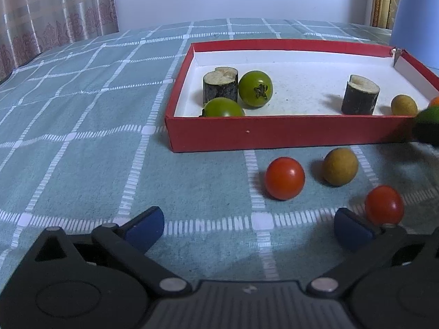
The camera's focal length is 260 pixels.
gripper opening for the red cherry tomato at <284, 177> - 2.6 centimeters
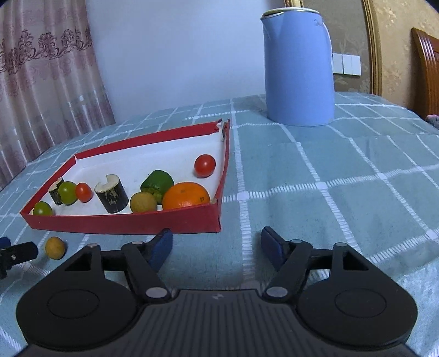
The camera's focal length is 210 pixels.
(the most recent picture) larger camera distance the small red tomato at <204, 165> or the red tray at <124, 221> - The small red tomato
